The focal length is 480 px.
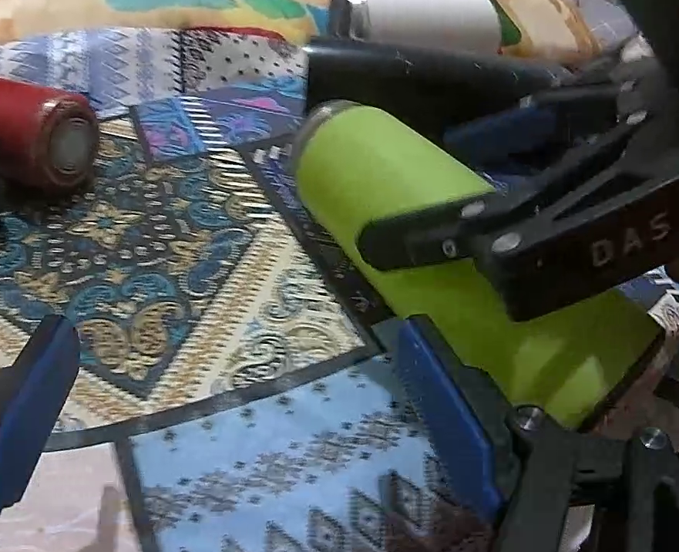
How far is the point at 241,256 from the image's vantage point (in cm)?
21.9

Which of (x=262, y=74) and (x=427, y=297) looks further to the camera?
(x=262, y=74)

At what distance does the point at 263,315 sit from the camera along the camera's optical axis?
0.20m

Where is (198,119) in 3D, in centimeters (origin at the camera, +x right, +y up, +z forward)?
(-9.7, 10.9, 30.7)

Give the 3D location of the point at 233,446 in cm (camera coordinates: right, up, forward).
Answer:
(-3.4, -6.0, 15.4)

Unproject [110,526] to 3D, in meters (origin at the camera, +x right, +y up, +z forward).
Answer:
(-0.068, -0.085, 0.126)

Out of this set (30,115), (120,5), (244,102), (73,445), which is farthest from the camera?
(120,5)

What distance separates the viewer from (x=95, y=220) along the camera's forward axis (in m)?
0.22

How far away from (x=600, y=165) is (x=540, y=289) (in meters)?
0.04

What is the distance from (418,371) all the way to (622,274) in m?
0.05

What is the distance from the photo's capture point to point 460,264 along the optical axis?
0.14m

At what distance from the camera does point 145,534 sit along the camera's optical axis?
0.417 ft

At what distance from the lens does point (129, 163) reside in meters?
0.26

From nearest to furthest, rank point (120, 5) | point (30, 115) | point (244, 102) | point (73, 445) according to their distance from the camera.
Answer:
point (73, 445) < point (30, 115) < point (244, 102) < point (120, 5)

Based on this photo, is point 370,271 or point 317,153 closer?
point 370,271

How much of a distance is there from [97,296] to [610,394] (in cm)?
19.8

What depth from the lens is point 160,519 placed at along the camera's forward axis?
132 millimetres

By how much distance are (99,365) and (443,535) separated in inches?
5.59

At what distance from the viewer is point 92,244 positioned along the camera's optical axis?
21.2 cm

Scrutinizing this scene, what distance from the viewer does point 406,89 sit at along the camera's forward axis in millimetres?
264

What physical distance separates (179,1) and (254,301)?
49.4cm

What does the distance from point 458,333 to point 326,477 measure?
64 millimetres

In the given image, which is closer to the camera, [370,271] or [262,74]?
[370,271]
